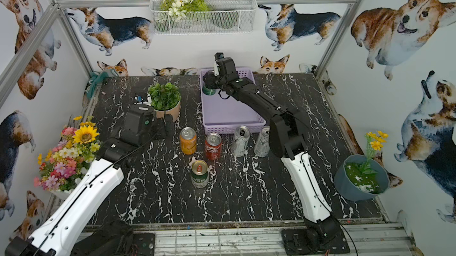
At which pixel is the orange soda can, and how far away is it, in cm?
(188, 136), 89.3 cm
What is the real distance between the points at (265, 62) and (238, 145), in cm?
53.8
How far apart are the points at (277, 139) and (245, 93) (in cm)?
19.5
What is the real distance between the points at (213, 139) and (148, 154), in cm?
28.2
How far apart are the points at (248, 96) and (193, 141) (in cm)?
27.5
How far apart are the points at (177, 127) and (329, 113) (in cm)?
69.4
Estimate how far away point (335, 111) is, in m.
1.156
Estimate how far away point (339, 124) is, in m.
1.110
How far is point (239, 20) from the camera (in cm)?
88.9
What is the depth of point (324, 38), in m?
1.124
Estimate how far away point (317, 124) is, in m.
1.051
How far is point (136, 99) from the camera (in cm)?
65.9
